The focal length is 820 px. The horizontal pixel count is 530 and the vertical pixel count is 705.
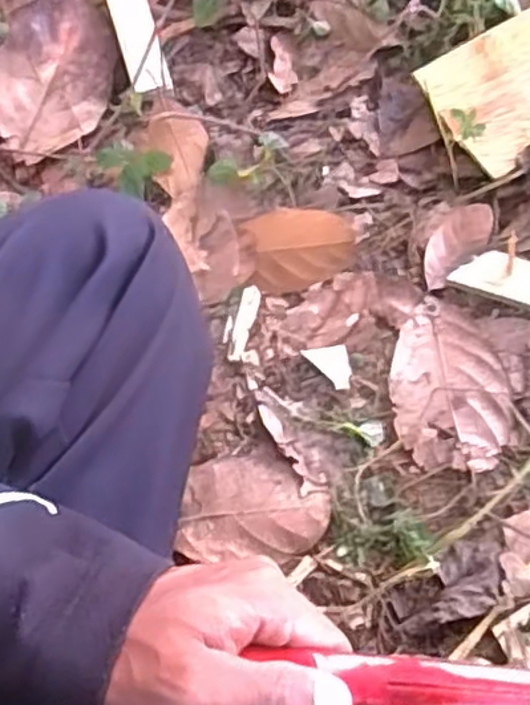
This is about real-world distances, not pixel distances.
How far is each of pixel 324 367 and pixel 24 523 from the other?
279mm

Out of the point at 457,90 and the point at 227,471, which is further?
the point at 457,90

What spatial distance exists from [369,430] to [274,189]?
8.18 inches

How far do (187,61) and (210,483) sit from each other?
36.2 centimetres

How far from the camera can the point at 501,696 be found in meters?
0.31

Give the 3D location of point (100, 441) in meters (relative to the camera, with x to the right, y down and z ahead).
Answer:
(-0.088, 0.048, 0.437)

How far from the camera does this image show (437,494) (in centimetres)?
55.6

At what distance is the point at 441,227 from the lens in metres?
0.62

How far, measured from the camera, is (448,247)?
61.5cm

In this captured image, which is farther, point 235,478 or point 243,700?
point 235,478

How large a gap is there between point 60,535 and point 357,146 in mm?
416

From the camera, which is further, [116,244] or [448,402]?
[448,402]

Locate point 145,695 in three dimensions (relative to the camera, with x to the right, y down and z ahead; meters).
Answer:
(-0.042, 0.121, 0.291)

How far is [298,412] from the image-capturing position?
582 mm

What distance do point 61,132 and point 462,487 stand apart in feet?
1.37

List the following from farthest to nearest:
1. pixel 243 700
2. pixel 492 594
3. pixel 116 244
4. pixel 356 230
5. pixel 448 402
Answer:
pixel 356 230, pixel 448 402, pixel 492 594, pixel 116 244, pixel 243 700

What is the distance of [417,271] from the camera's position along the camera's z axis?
0.61 meters

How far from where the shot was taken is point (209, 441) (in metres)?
0.58

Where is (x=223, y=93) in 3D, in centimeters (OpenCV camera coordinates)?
(-3.4, -21.5, 67.5)

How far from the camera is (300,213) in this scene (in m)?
0.62

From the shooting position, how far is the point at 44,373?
1.357 ft

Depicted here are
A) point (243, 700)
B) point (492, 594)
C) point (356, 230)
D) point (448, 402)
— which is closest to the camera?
point (243, 700)

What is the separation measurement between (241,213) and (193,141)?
6.9 cm
